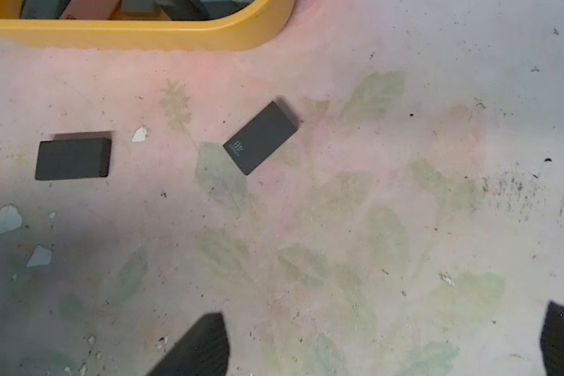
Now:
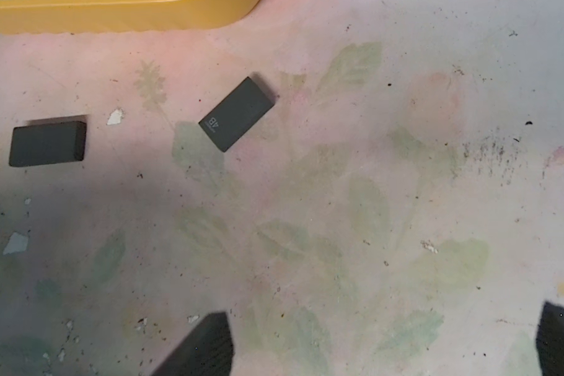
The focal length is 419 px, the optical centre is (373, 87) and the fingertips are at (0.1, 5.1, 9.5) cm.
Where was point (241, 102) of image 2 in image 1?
[265, 127]
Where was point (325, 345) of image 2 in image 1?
[342, 372]
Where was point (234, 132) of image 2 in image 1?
[257, 156]
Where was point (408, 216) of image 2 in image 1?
[427, 247]
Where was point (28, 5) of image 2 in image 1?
[64, 27]
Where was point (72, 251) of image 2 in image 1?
[96, 267]
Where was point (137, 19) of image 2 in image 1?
[166, 41]
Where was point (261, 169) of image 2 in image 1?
[283, 193]
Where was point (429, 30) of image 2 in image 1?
[452, 61]
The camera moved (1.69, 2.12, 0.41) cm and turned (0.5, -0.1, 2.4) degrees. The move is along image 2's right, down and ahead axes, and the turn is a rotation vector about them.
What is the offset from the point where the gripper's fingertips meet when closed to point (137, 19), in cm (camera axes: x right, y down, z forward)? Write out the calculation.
In image 1: (166, 41)
Lens distortion: small
Corrected for the turn = (166, 41) rotated by (-0.5, 0.1, -2.4) degrees = (165, 53)
Shift in y = 53 - 19 = 34 px
Pixels from centre = 53 - 87 = -34 px
Depth = (focal length * move down - pixels from centre * move ahead) / shift = (419 * 2.12 - (-34) * 0.41) / 34 = (888.28 - (-13.94)) / 34 = 902.22 / 34 = 26.5 cm
Right of the camera ~ -14.9 cm
Down from the camera ~ -4.0 cm
From the fingertips = (right, down, depth) - fingertips = (-14.9, -4.0, 26.5) - (0.1, 5.1, 9.5) = (-15.0, -9.1, 17.0) cm
Between the fingers? no
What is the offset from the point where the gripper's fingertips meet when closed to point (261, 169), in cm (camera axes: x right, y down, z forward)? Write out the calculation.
In image 1: (283, 193)
Lens distortion: small, but non-square pixels can throw off triangulation
Depth ~ 28.0 cm
Right of the camera ~ -7.5 cm
Down from the camera ~ 5.1 cm
From the fingertips = (right, down, depth) - fingertips = (-7.5, 5.1, 28.0) - (0.1, 5.1, 9.5) = (-7.6, 0.0, 18.5) cm
Between the fingers? no
